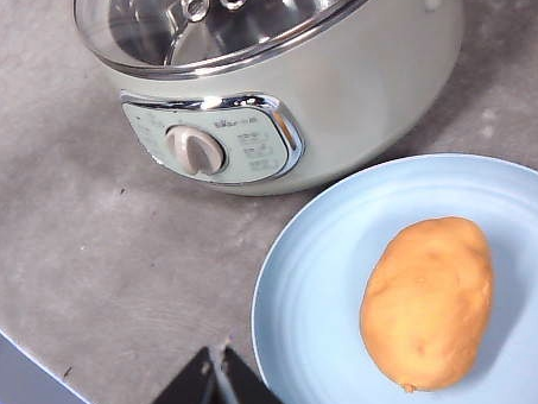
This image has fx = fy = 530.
**If a robot asked for the rightmost of the potato and the lid picked the potato, did it make a mistake?
[1] yes
[2] no**
2

**If the camera focused exactly on the lid, would the potato be blurred because it lies behind the focus or in front of the focus?
[1] behind the focus
[2] in front of the focus**
2

**In a depth image where larger numbers mean farther from the camera, which would have the larger value, the lid or the potato?
[1] the potato
[2] the lid**
2

**If objects are stored in an array ordered by image column, with index 0 at the left, which gets the last index: the potato or the lid?
[1] the potato
[2] the lid**
1

